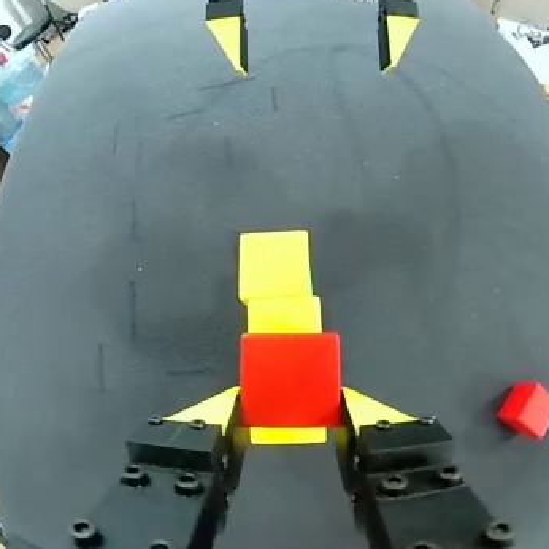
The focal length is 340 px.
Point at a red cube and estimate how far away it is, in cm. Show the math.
Pixel: (291, 378)
Opposite edges: (240, 380), (340, 380)
Apparent size = 340 − 240 = 100 px
Real size ≈ 3.3 cm
Depth = focal length × real size ÷ apparent size = 340 × 3.3 ÷ 100 = 11.2 cm
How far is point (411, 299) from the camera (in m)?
0.224
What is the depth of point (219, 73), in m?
0.304
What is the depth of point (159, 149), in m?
0.276
